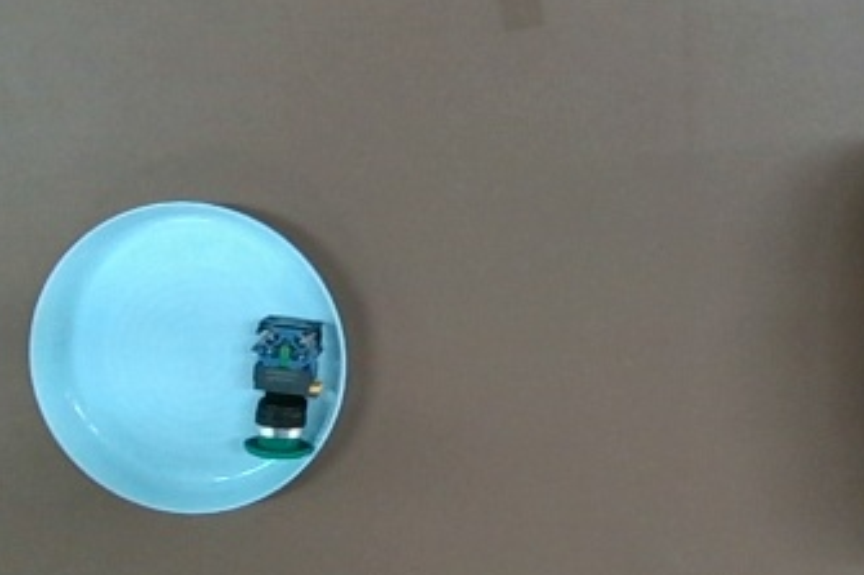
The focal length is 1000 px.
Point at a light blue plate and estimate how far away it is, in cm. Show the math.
Pixel: (153, 310)
Edge pixels: (29, 358), (346, 358)
Size in the image = 346 - 29 = 317 px
True size: about 18.5 cm
Depth = focal length * true size / size in the image = 1000 * 18.5 / 317 = 58.4 cm
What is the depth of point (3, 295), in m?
0.59
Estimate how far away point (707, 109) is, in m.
0.57
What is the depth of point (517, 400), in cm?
59.5
